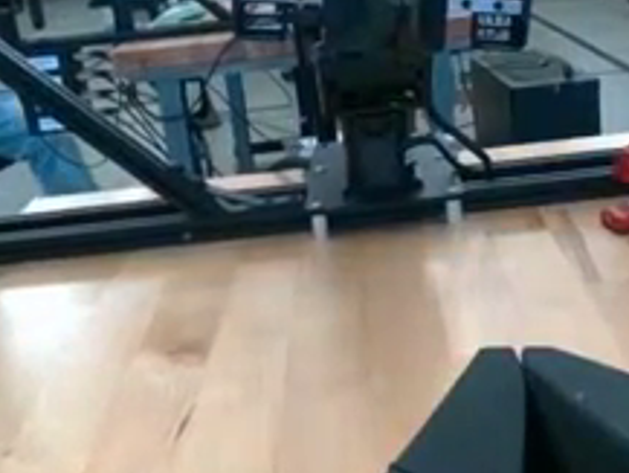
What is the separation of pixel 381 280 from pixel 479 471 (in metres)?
0.571

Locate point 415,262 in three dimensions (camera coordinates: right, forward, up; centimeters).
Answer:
(7.4, 66.3, -1.8)

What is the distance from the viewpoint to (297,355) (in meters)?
0.552

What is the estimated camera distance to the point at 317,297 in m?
0.631

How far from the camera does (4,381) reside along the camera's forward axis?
1.888 feet

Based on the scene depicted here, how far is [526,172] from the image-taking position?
805mm

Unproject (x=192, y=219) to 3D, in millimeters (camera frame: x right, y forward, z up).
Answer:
(-95, 771, 14)

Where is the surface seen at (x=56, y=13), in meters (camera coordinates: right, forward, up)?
(-0.627, 2.407, 0.552)

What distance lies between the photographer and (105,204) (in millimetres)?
817

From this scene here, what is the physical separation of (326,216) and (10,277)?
9.73 inches

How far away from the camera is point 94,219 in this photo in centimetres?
80.9

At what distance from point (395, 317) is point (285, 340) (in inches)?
2.74

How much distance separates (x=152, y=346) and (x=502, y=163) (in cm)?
37.2

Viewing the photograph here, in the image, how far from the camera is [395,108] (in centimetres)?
74.1

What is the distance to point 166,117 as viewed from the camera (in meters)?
2.047

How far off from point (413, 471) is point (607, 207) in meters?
0.689

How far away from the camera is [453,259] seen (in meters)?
0.660
